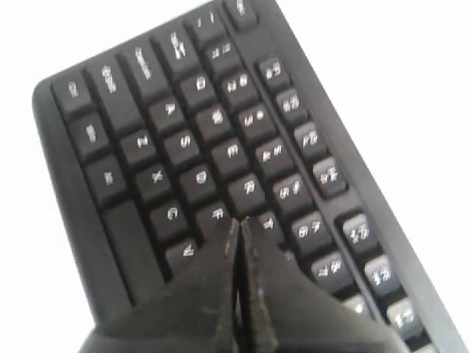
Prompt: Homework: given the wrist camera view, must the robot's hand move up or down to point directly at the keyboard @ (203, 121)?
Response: Up, in the image.

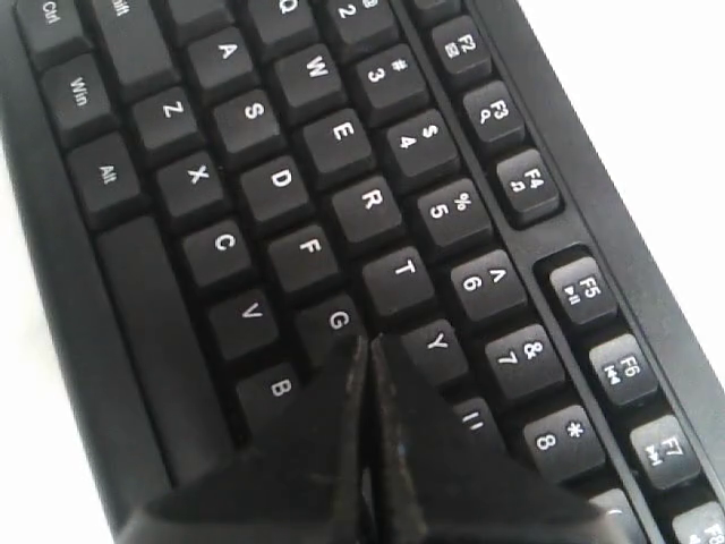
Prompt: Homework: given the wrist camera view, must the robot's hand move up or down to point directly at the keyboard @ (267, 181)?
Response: Up, in the image.

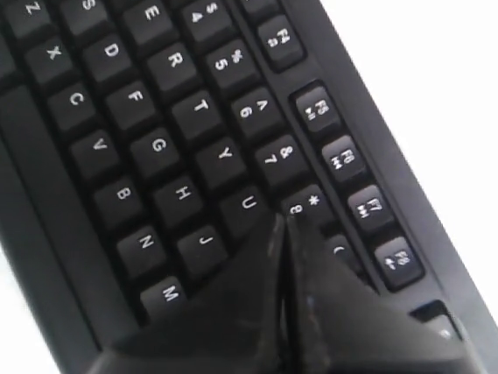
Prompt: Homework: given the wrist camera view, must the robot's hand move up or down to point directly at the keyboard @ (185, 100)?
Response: Up, in the image.

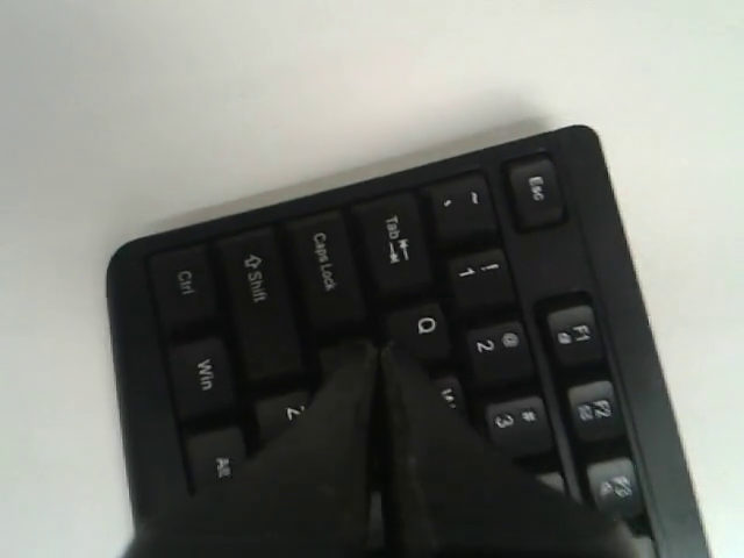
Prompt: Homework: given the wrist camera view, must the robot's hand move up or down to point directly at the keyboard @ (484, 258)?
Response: Up, in the image.

